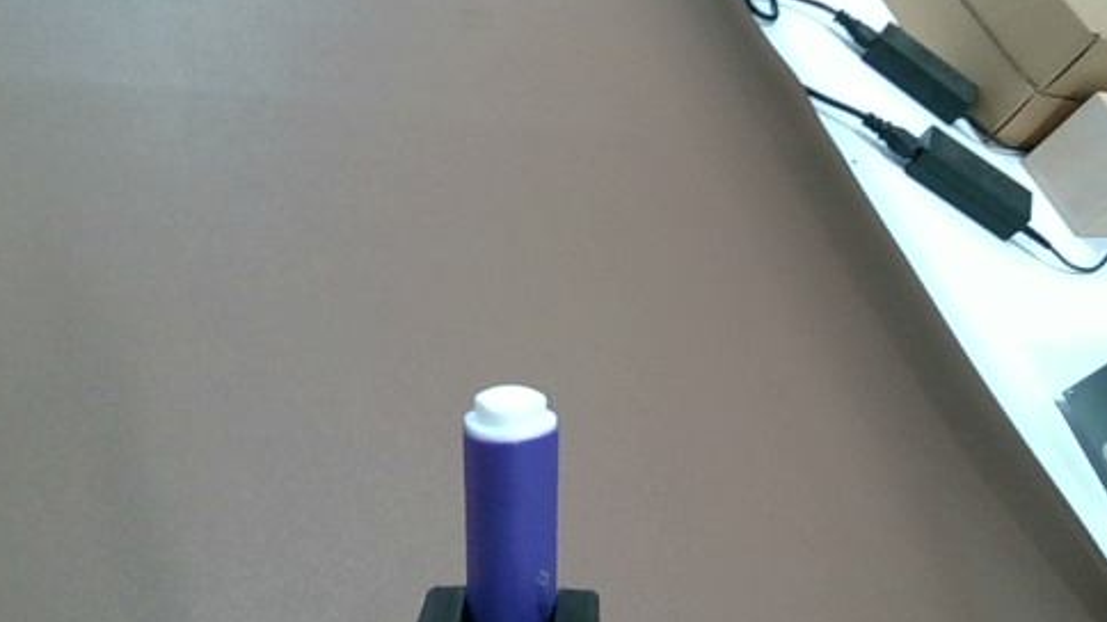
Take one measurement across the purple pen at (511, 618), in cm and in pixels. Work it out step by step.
Actual size ≈ 1.3 cm
Edges: (470, 618), (550, 618)
Apparent size = 550 − 470 = 80 px
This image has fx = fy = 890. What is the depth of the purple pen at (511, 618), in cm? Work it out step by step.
Distance from the camera = focal length × actual size / apparent size = 890 × 1.3 / 80 = 14.5 cm
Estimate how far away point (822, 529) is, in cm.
45.1
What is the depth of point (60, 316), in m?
0.36
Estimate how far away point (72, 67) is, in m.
0.43
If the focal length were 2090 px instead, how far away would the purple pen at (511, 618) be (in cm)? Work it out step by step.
Distance from the camera = focal length × actual size / apparent size = 2090 × 1.3 / 80 = 34.0 cm
